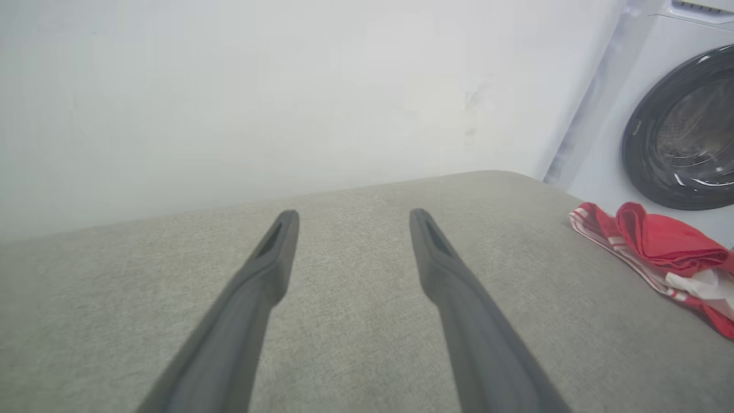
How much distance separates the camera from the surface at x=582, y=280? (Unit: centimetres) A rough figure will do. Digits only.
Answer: 29
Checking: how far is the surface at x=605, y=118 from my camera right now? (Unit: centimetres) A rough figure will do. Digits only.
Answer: 82
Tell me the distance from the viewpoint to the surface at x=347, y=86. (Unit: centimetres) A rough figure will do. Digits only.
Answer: 54
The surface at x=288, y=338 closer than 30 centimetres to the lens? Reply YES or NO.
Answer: YES
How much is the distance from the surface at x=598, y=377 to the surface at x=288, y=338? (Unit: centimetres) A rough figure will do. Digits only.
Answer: 23
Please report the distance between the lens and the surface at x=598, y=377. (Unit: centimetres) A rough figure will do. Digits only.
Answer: 20
